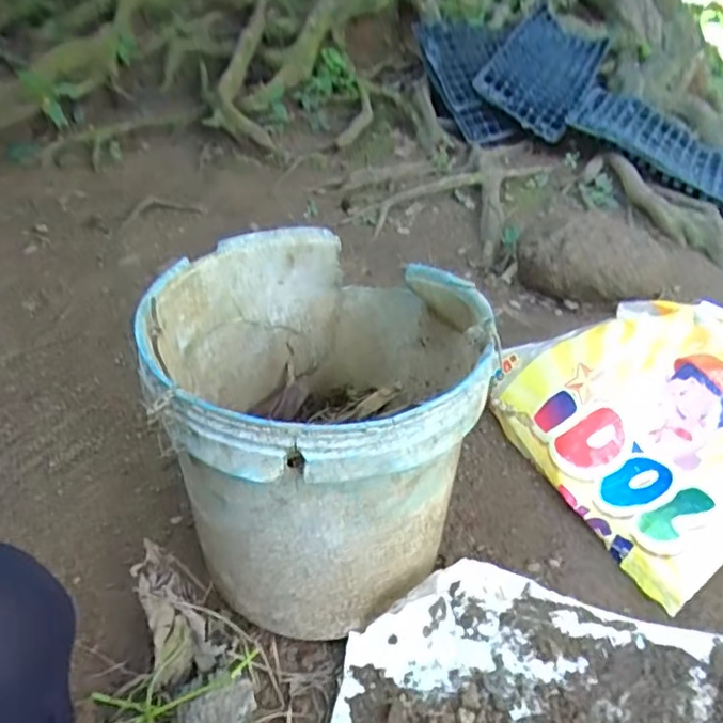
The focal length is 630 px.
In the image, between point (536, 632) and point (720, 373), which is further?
point (720, 373)

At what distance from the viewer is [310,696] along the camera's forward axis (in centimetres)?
60.8

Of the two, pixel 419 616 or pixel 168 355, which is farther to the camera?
pixel 419 616

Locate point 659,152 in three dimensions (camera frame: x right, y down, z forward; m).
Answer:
(0.717, -0.504, 1.494)

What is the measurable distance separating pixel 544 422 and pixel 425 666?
13.34 inches

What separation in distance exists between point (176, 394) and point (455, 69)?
1.381m

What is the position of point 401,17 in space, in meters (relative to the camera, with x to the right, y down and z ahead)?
(0.105, -0.914, 1.662)

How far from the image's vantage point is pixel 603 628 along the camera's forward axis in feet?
2.200

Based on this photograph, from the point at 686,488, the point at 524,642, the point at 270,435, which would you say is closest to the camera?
the point at 270,435

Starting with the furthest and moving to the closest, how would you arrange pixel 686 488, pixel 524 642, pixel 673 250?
pixel 673 250 → pixel 686 488 → pixel 524 642

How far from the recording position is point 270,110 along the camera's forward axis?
1.575m

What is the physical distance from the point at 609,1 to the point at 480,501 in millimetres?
1655

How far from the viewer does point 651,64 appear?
1.768m

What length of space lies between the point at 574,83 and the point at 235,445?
156.6cm

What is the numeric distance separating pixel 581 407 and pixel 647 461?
4.03 inches

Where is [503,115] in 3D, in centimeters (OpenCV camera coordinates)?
(36.1, -62.3, 158.4)

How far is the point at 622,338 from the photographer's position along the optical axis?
78.3 centimetres

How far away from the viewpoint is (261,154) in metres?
1.608

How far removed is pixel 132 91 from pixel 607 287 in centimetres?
154.1

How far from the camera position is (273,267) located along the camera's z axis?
65.4cm

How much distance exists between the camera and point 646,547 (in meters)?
0.702

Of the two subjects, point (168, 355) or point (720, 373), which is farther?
point (720, 373)

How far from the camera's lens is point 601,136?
1424mm
